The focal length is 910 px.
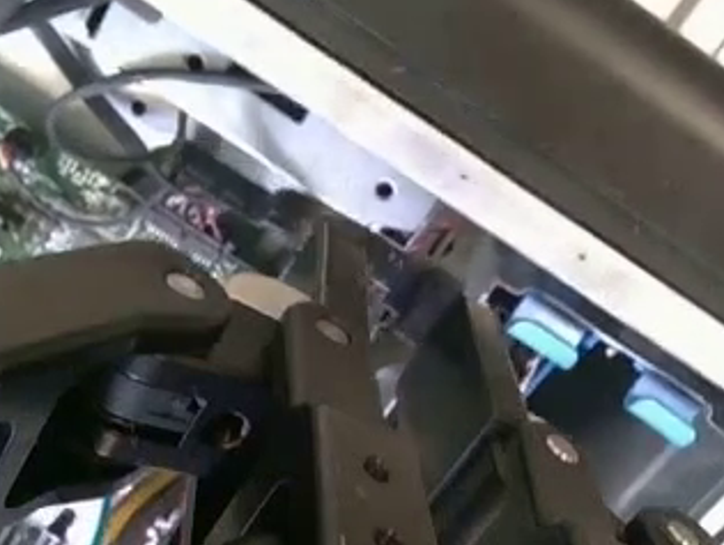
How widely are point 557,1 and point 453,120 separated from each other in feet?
0.092

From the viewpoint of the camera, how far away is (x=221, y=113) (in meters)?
0.252

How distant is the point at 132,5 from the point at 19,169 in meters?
0.131

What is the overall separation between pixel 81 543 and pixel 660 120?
1.070 feet

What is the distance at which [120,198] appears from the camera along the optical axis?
347 millimetres

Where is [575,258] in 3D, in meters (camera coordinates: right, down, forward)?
(0.042, -0.003, 0.179)

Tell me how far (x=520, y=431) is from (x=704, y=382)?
0.086 m

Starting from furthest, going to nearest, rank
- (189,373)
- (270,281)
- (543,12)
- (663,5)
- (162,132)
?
(162,132) → (663,5) → (543,12) → (270,281) → (189,373)

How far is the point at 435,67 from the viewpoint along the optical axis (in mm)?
171

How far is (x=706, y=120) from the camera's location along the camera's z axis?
171mm

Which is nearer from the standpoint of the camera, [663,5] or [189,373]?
[189,373]

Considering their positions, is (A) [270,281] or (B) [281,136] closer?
(A) [270,281]

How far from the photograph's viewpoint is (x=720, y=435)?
20.3 cm

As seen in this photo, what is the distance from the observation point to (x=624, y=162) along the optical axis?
0.171 meters

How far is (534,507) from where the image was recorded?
0.367 feet

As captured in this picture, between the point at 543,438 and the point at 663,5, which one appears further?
the point at 663,5

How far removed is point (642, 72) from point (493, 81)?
27 millimetres

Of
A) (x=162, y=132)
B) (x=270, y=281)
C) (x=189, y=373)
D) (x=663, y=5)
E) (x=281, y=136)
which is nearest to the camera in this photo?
(x=189, y=373)

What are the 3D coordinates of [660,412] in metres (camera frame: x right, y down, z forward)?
(0.065, 0.030, 0.195)

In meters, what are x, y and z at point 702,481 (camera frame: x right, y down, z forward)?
(0.078, 0.048, 0.206)

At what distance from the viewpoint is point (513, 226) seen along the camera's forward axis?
0.179 meters

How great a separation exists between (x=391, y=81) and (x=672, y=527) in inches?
3.77

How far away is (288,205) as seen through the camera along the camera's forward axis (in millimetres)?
341
